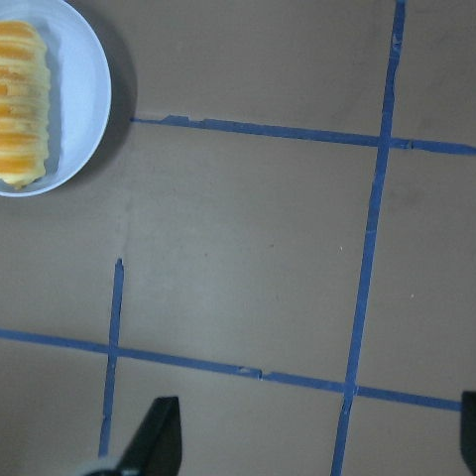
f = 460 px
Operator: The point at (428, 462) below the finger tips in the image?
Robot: Yes.
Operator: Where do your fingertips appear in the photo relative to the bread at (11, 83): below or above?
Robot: In the photo, the fingertips are below the bread at (11, 83).
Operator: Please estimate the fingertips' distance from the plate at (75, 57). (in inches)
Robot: 17.3 inches, roughly.
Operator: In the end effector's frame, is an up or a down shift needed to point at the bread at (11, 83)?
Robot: It's up in the gripper's frame.
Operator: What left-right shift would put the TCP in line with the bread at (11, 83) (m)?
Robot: Probably 0.266 meters left.
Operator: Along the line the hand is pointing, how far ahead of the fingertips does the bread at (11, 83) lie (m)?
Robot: 0.281 meters in the pointing direction.
